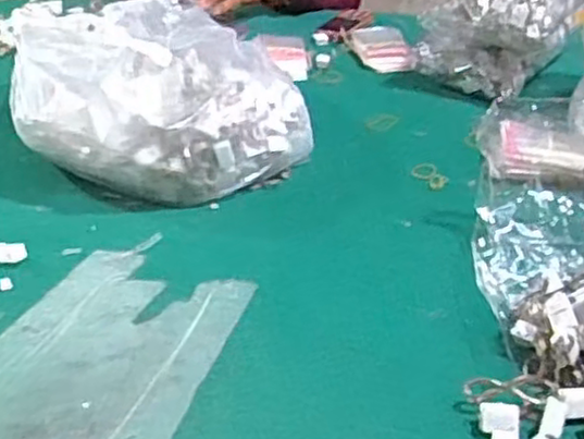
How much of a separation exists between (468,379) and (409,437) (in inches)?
2.96

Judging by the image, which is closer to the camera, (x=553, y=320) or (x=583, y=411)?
(x=583, y=411)

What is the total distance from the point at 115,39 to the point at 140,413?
1.380 ft

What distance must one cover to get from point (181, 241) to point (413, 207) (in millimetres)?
250

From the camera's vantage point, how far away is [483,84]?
3.492 feet

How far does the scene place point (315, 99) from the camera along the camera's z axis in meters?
1.096

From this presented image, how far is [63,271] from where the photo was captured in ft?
2.429

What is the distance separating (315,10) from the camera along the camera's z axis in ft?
4.725

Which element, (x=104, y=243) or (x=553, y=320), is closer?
(x=553, y=320)

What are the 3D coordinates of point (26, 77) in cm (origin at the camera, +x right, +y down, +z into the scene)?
(-30.1, -16.1, 89.2)

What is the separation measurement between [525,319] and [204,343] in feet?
0.861

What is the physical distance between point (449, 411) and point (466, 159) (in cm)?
41.1

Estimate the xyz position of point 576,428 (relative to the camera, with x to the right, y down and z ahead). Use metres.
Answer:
(0.204, 0.149, 0.548)

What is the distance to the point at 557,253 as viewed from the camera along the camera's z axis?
27.76 inches

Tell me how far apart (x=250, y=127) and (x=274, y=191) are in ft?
0.257

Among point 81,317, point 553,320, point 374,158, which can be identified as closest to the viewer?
point 553,320

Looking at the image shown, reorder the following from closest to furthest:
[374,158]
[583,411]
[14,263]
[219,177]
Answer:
[583,411] < [14,263] < [219,177] < [374,158]

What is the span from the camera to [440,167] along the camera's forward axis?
0.908m

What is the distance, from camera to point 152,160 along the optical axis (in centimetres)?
82.4

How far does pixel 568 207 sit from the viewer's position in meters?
0.751

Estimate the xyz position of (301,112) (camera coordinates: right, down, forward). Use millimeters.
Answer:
(12, -125, 901)

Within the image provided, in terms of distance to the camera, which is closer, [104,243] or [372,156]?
[104,243]

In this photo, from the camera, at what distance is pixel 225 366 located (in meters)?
0.628
